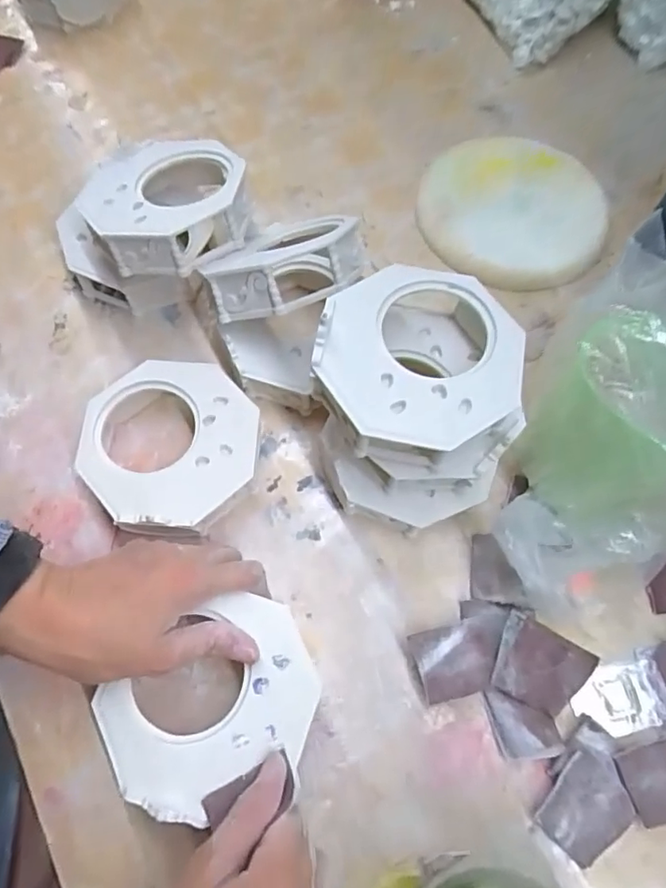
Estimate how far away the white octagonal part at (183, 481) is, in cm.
38.1
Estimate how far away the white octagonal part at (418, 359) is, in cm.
33.0
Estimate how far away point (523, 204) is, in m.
0.475
